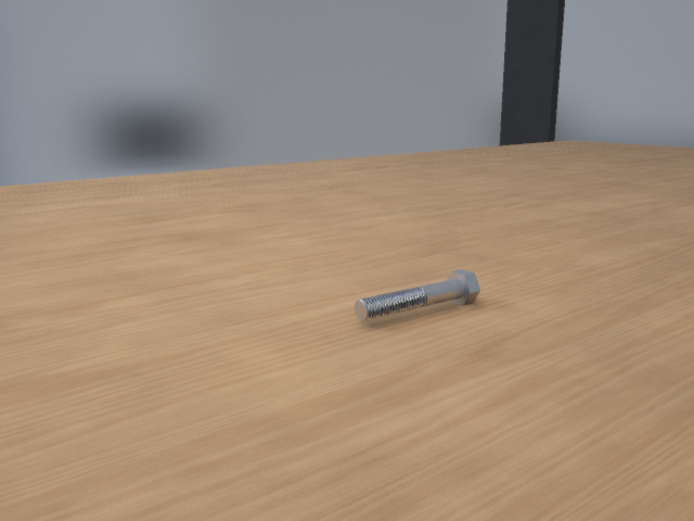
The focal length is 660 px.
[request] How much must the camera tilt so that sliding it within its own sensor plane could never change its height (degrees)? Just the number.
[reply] 76
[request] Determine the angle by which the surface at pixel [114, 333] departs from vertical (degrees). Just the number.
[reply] 90
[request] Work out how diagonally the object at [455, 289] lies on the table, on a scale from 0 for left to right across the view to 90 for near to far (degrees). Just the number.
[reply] 34
